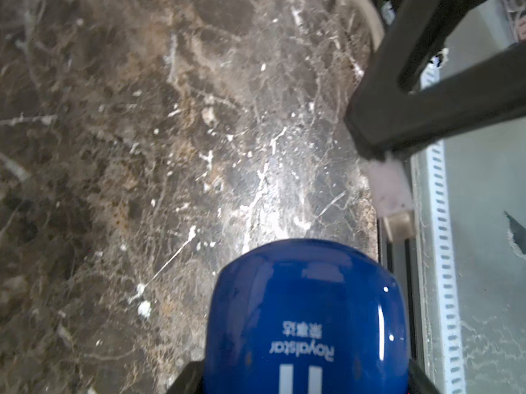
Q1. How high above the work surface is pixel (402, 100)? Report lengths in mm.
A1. Its height is 188 millimeters.

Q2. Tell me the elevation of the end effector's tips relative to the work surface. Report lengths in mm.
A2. The drop is 145 millimeters.

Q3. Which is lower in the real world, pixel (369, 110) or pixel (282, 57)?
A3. Pixel (282, 57) is lower.

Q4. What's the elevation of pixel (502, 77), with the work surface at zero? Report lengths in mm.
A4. Its height is 207 millimeters.

